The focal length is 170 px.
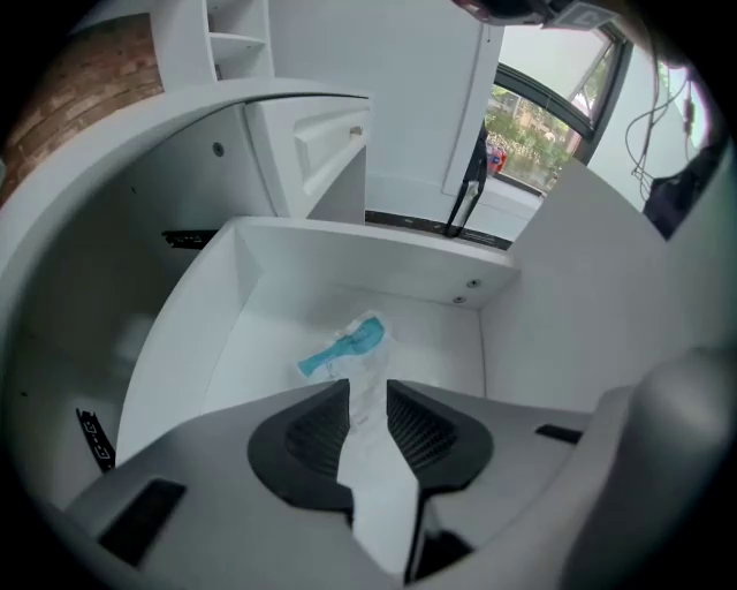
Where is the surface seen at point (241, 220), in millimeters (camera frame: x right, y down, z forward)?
(-128, -74, 146)

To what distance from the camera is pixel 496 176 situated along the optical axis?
71.7cm

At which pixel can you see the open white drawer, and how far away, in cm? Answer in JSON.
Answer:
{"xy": [229, 310], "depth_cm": 15.3}

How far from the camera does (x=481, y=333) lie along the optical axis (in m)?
0.185

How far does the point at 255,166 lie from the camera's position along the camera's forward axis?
0.376 feet

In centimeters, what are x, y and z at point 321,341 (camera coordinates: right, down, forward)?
(-4.6, 4.8, 16.8)

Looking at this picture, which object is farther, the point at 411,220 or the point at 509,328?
the point at 411,220

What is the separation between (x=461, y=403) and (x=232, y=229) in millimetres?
223

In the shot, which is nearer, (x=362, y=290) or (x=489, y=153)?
(x=362, y=290)

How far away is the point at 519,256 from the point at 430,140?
793mm

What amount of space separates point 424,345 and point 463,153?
88.3cm

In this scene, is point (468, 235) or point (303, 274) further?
point (468, 235)

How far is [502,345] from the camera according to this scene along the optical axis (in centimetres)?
14.7

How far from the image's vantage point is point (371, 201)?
883 millimetres

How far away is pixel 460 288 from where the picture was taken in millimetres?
170

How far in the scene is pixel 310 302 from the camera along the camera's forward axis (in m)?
0.186

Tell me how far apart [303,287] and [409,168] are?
829 millimetres

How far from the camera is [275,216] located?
0.159 m
